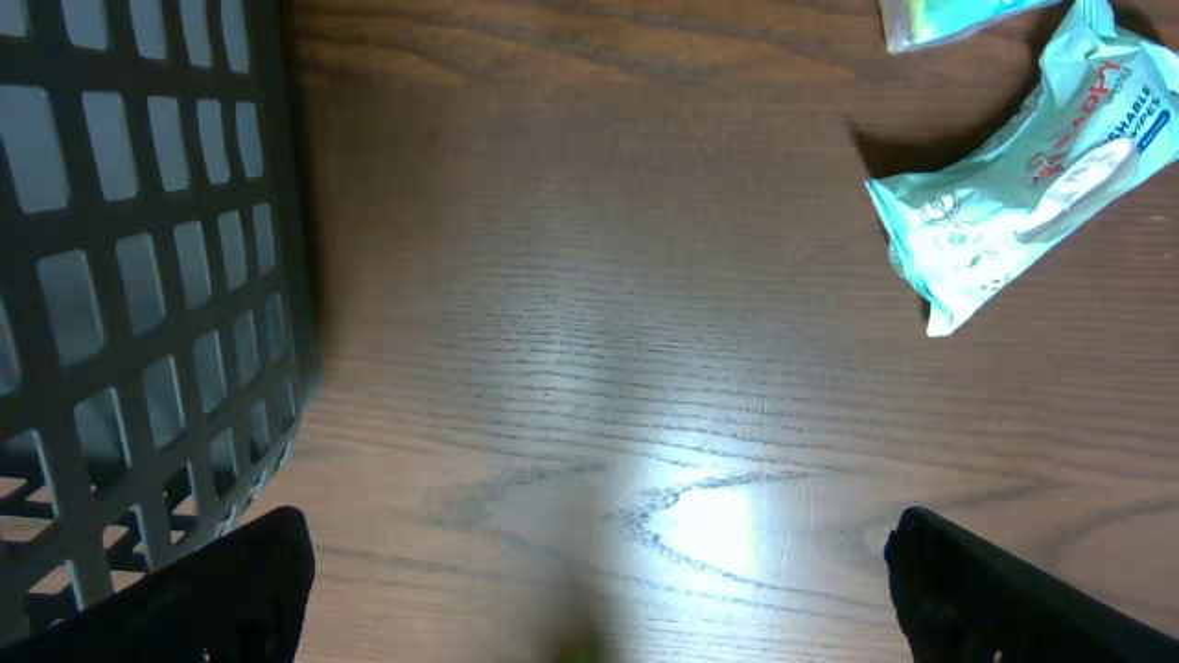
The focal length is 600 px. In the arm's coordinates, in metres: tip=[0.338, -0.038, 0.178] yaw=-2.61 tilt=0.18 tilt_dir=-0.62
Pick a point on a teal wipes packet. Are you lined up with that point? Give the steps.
Teal wipes packet: at (977, 218)
Spot straight below the gripper: (622, 288)
Error right in the image: about 0.128 m
Error up in the image: about 0.038 m
Image right, in the arm's axes = (cos(yaw), sin(yaw)) = (cos(-2.61), sin(-2.61)) = (-0.862, -0.507)
Image up, in the arm's axes = (-sin(yaw), cos(yaw)) = (0.507, -0.862)
Move = error right * image right + error up * image up = 0.128 * (-0.862, -0.507) + 0.038 * (0.507, -0.862) = (-0.091, -0.098) m
New position = tip + move = (0.338, -0.038) + (-0.091, -0.098) = (0.247, -0.136) m
Distance to move = sqrt((-0.091)^2 + (-0.098)^2) = 0.134 m
Lined up (within 0.02 m)? 0.134 >= 0.02, so no
